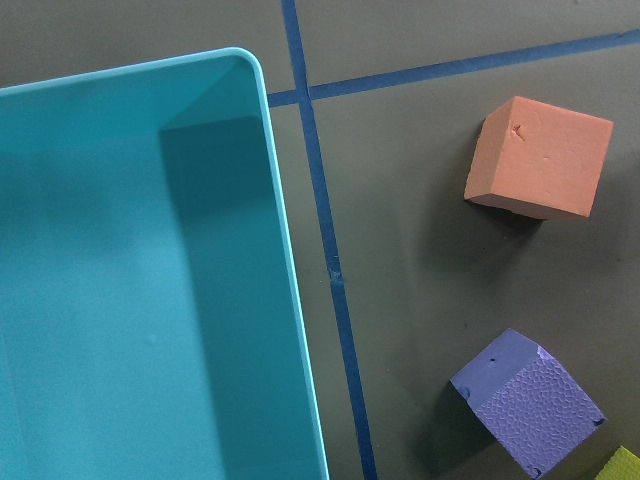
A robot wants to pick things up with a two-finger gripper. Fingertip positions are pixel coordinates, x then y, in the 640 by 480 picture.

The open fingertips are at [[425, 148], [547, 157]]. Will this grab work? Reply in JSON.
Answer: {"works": false, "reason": "finger_hits_object"}

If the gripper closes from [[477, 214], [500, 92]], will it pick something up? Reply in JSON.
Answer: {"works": true}

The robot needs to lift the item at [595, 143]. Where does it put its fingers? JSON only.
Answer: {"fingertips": [[509, 227], [560, 103]]}

